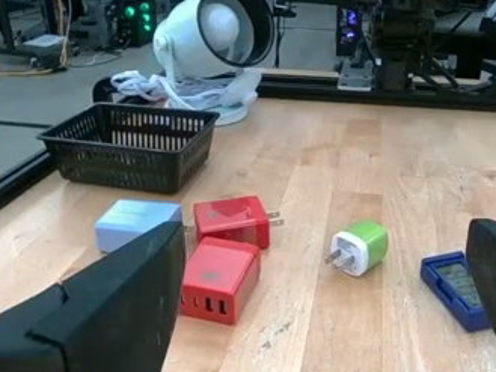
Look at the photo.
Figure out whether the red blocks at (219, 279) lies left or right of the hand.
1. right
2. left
2
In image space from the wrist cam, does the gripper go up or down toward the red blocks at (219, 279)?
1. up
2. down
2
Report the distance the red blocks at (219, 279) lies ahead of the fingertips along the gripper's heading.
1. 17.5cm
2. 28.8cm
1
